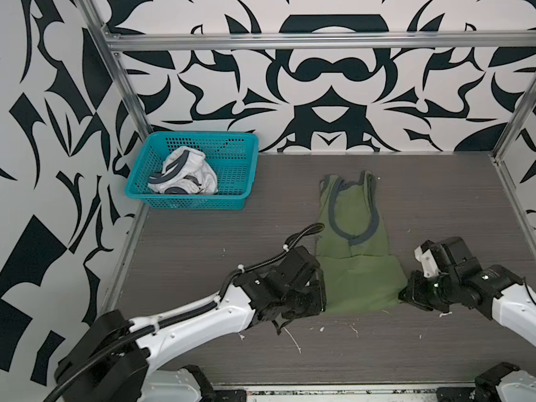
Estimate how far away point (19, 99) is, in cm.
69.0
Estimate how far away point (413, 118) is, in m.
1.183
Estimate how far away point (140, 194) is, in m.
1.052
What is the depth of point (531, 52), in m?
1.009
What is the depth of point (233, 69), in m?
1.042
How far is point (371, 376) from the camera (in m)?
0.800
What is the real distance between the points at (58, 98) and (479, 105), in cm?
114.9
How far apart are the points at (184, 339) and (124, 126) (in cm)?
82.1
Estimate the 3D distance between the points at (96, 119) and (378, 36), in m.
0.775
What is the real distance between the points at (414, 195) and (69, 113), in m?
0.960
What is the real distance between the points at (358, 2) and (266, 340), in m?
0.853
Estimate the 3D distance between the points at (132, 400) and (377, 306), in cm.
52.8
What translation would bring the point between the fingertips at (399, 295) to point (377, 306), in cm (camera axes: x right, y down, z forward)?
-5.4, 2.3, -0.7
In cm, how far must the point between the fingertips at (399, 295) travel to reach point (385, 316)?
9.1
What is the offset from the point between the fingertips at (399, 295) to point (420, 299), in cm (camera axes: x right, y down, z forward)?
1.8, -2.3, -10.3
